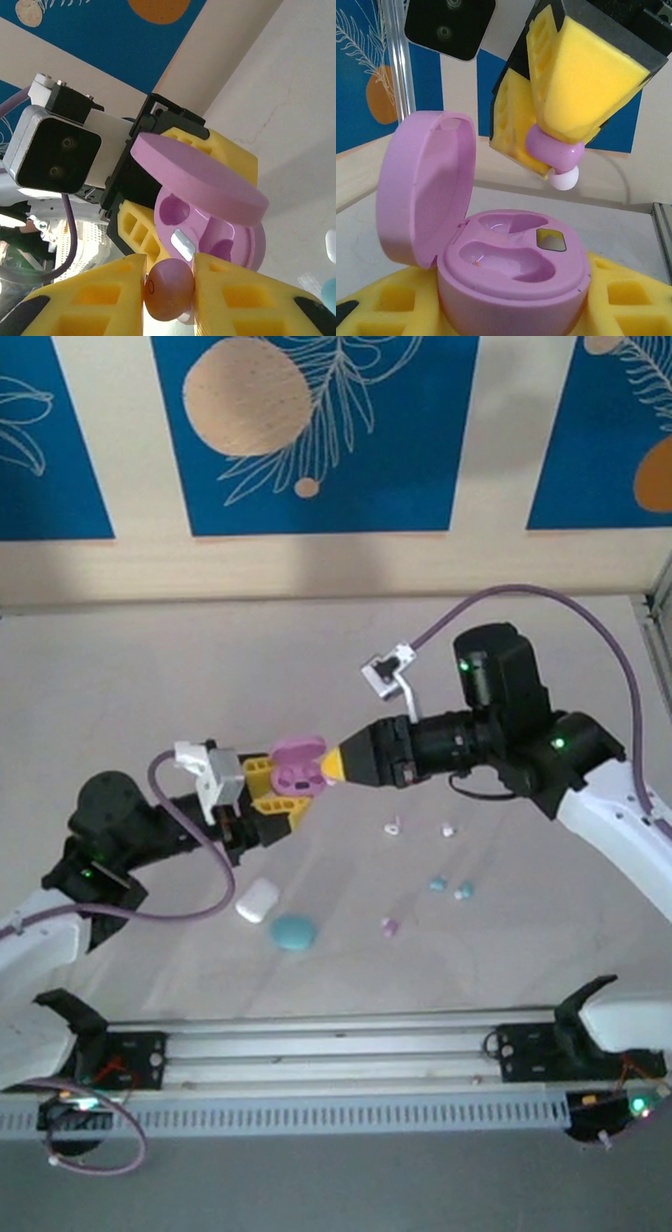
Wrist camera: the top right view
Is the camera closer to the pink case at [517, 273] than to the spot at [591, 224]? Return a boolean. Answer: True
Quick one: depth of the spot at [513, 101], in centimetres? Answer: Approx. 12.2 centimetres
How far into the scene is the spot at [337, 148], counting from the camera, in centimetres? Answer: Approx. 66.4 centimetres
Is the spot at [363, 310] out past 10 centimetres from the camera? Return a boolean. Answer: False
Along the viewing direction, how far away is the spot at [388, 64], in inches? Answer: Approx. 30.8 inches
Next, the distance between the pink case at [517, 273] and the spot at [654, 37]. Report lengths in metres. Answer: Approx. 0.123 metres
